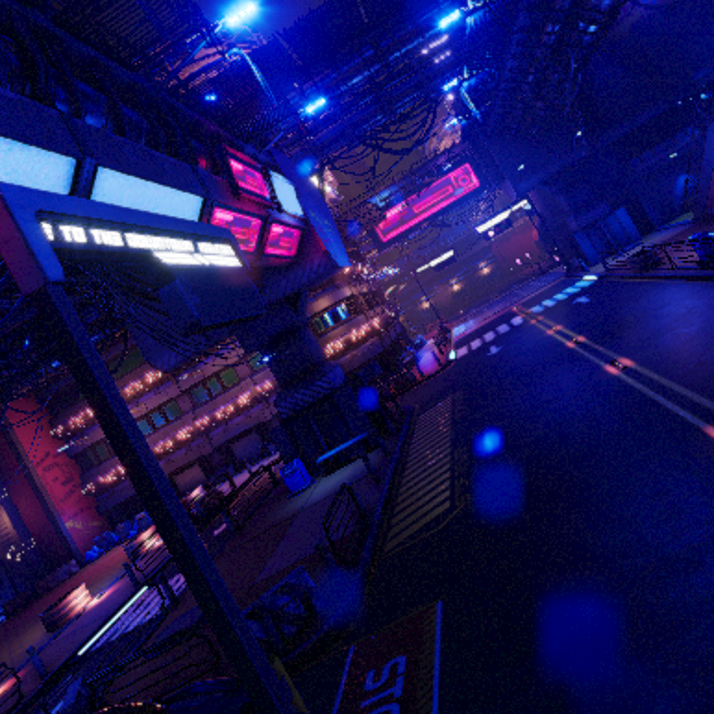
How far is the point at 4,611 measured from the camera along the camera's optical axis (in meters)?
39.0

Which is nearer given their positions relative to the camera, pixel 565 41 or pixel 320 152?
pixel 565 41

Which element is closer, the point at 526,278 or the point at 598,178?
the point at 598,178

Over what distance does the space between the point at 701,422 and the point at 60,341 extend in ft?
36.0

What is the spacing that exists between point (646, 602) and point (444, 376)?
86.1 feet

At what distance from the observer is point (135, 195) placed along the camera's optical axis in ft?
38.7

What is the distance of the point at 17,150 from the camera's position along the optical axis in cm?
852

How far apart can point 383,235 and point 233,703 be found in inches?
2261

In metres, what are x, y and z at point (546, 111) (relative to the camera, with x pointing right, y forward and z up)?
(11.52, 33.71, 14.88)

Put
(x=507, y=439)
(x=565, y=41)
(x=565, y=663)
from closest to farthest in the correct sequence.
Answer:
1. (x=565, y=663)
2. (x=507, y=439)
3. (x=565, y=41)

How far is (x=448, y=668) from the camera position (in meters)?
8.95

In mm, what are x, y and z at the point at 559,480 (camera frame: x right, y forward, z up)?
(4241, 12509, -2480)

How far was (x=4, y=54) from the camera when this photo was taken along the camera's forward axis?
9.36 m

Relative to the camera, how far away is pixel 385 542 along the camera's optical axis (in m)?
15.0

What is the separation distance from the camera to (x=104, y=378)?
521 centimetres

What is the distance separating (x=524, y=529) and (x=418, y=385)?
24.8 metres

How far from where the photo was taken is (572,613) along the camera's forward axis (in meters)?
8.42

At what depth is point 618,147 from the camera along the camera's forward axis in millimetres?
42242

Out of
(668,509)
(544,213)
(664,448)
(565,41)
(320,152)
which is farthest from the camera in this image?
(544,213)

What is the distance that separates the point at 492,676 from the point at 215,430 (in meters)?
37.7

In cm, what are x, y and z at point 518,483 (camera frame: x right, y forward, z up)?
(367, 1357, -276)

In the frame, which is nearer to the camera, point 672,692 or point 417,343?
point 672,692

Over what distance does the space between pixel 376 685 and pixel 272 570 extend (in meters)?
8.21
